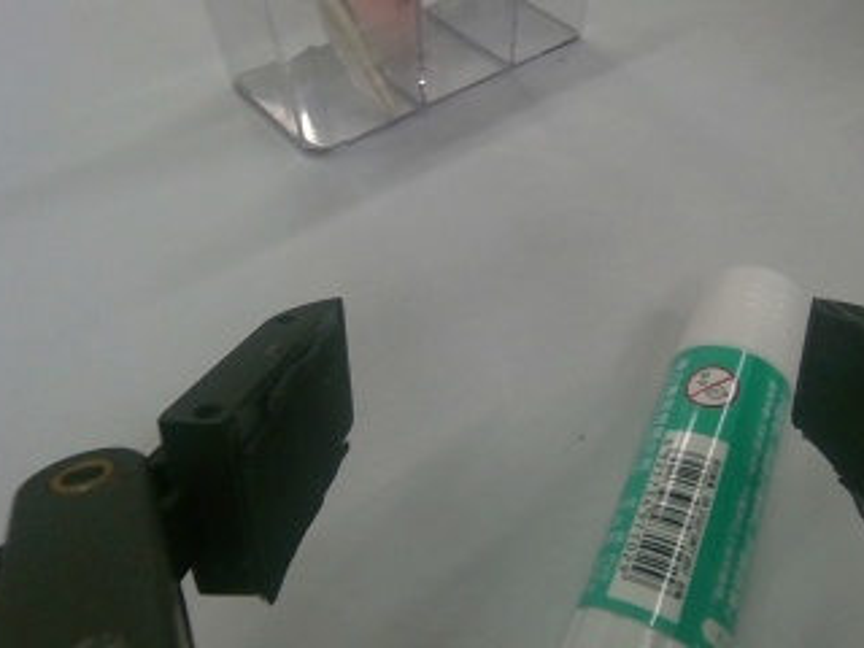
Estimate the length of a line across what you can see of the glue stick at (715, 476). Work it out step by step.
Physical size ~ 2.4 cm
Edges: (641, 448), (765, 495)
Apparent size = sqrt((765 - 641)**2 + (495 - 448)**2) = 133 px
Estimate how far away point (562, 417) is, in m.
0.136
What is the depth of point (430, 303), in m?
0.153
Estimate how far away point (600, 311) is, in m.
0.155
